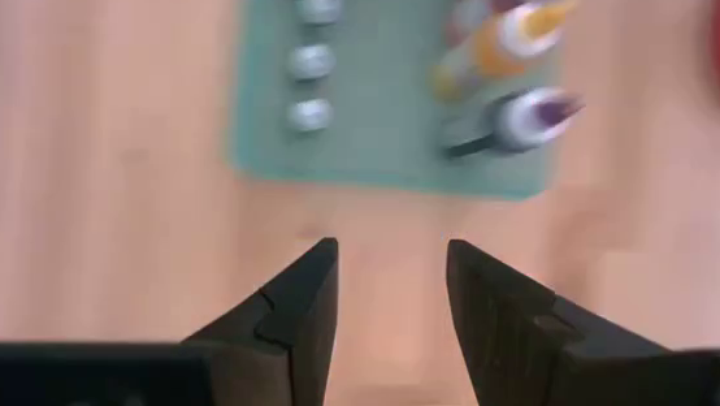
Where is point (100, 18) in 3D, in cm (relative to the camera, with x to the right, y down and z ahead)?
(-16.1, -11.4, 25.6)

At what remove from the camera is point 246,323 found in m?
0.07

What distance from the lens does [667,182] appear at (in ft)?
1.15

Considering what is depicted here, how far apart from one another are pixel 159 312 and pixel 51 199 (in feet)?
0.31

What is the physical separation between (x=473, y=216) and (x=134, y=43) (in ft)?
0.84

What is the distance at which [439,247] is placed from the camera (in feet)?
1.00

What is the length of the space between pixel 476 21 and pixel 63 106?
0.842 feet

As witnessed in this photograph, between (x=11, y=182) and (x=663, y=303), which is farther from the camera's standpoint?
(x=663, y=303)

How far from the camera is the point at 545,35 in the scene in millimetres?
213

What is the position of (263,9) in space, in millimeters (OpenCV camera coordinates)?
(-65, -129, 279)

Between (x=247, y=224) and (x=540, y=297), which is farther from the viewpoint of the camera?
(x=247, y=224)

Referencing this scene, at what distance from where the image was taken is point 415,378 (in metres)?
0.30

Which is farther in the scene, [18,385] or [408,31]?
[408,31]

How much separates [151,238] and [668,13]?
438 millimetres

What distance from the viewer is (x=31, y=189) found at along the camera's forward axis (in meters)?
0.25

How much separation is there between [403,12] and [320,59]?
74mm

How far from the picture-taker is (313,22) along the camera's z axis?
0.29 metres

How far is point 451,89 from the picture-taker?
288 millimetres

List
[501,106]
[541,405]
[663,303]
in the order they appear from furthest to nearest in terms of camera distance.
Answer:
[663,303]
[501,106]
[541,405]

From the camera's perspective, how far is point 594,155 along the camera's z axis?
335 mm

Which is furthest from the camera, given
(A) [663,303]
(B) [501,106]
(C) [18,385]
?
(A) [663,303]

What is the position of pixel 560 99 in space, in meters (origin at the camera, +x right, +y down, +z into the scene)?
(0.099, -0.051, 0.210)

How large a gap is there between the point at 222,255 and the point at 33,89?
0.15 metres
